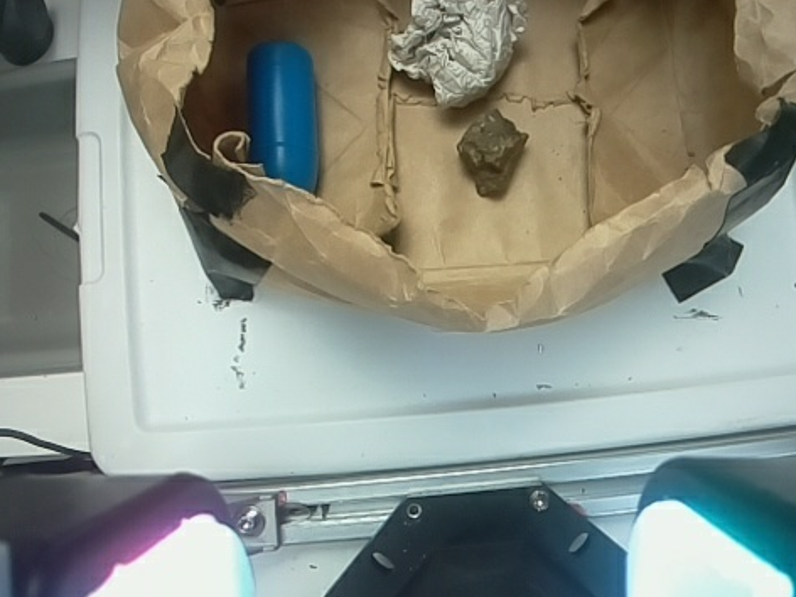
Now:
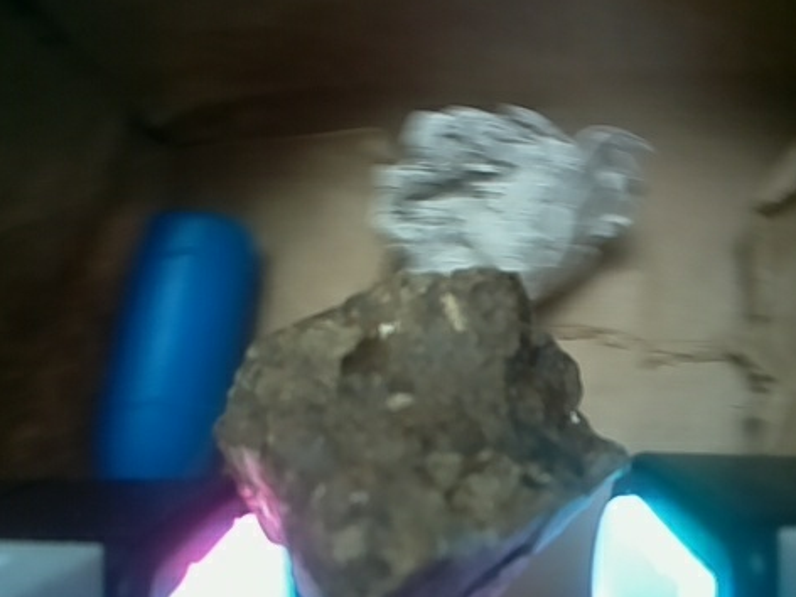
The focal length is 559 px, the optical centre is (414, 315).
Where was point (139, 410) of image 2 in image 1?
[273, 153]
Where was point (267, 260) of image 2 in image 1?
[313, 72]
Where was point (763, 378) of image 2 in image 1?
[587, 107]
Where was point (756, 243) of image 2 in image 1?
[580, 40]
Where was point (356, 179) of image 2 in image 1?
[361, 19]
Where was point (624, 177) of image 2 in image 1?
[517, 6]
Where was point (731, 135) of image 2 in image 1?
out of view
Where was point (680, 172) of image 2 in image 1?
[540, 5]
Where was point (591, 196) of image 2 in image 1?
[504, 18]
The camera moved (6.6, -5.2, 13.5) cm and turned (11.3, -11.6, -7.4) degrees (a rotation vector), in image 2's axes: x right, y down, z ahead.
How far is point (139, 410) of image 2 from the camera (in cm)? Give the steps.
Same point in image 1: (273, 153)
Lens distortion: small
Corrected for the turn = (273, 153) rotated by (-11.3, 11.6, 7.4) degrees = (406, 262)
Disparity in x = 406 − 139 = 267 px
Pixels from centre = 406 − 414 = -8 px
Depth = (focal length × move right − pixels from centre × move ahead) / disparity = (559 × 6.6 − (-8) × 13.5) / 267 = (3689.4 − (-108)) / 267 = 3797.4 / 267 = 14.2 cm
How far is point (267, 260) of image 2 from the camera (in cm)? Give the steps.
Same point in image 1: (313, 72)
Lens distortion: small
Corrected for the turn = (313, 72) rotated by (-11.3, 11.6, 7.4) degrees = (453, 193)
Disparity in x = 453 − 267 = 186 px
Pixels from centre = 453 − 414 = 39 px
Depth = (focal length × move right − pixels from centre × move ahead) / disparity = (559 × 6.6 − 39 × 13.5) / 186 = (3689.4 − 526.5) / 186 = 3162.9 / 186 = 17.0 cm
